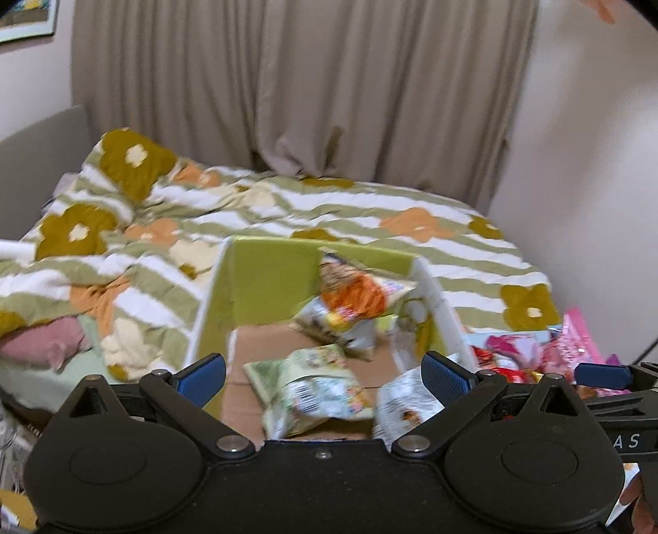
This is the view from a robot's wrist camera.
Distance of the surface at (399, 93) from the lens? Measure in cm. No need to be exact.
~119cm

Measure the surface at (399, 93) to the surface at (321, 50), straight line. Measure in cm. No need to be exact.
~42cm

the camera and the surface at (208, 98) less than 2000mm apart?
yes

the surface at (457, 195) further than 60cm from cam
yes

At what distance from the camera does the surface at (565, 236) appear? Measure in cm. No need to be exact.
~95cm

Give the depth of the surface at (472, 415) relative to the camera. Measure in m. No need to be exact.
~0.07m

